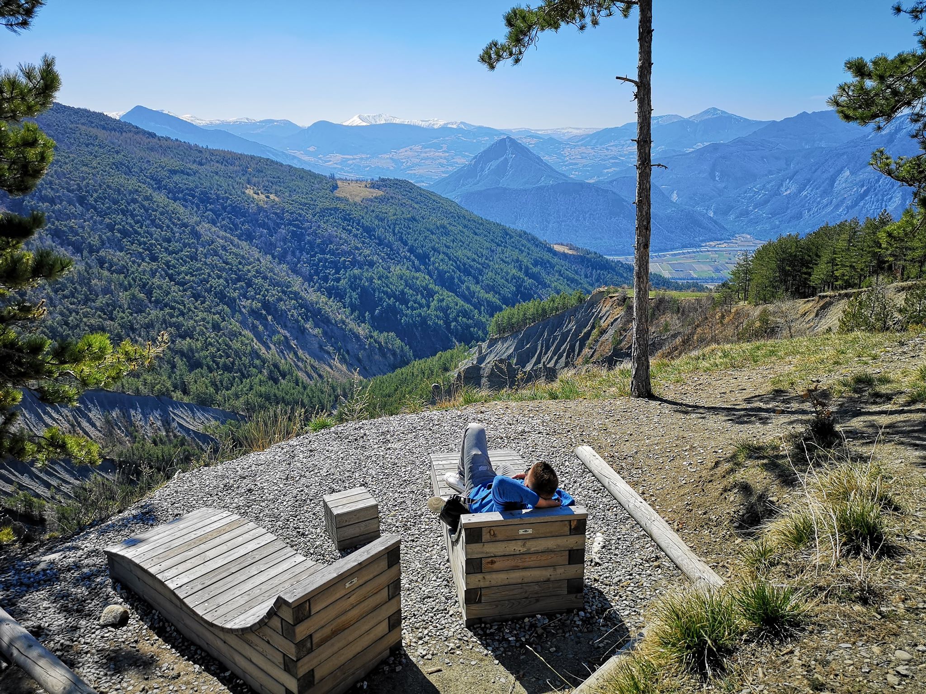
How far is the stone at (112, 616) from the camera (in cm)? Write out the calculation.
Endpoints: (99, 616), (129, 616)
True size ≈ 25.5 cm
Apparent size = 129 − 99 = 30 px
Focal length ≈ 530 px
Distance from the camera = focal length × true size ÷ apparent size = 530 × 25.5 ÷ 30 = 450.5 cm
